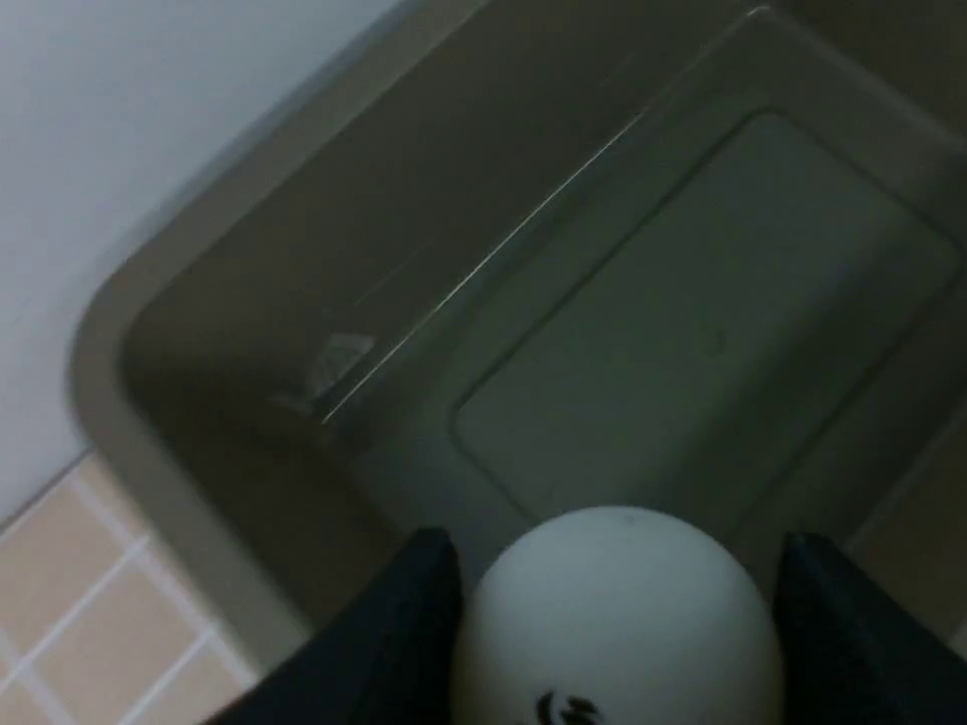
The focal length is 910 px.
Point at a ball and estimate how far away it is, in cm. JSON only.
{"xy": [615, 635], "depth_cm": 8.9}
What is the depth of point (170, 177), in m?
0.265
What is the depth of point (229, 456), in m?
0.250
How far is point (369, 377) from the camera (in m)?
0.319
